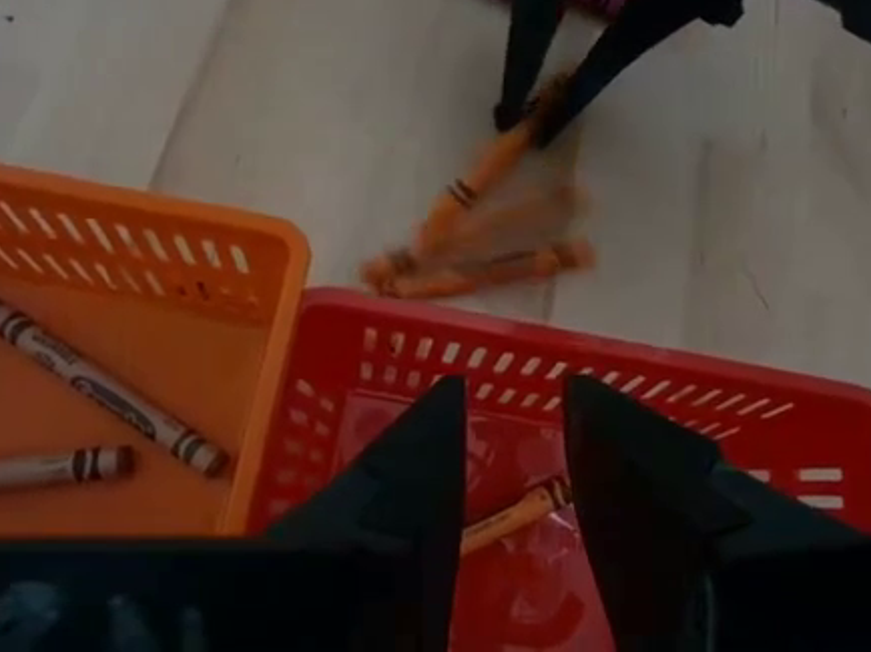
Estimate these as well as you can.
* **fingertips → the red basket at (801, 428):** 12cm
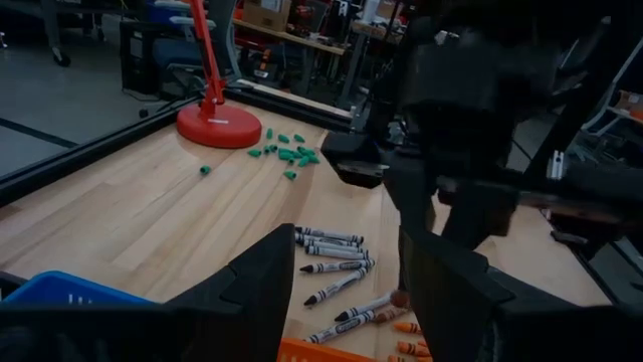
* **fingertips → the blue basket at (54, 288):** 21cm
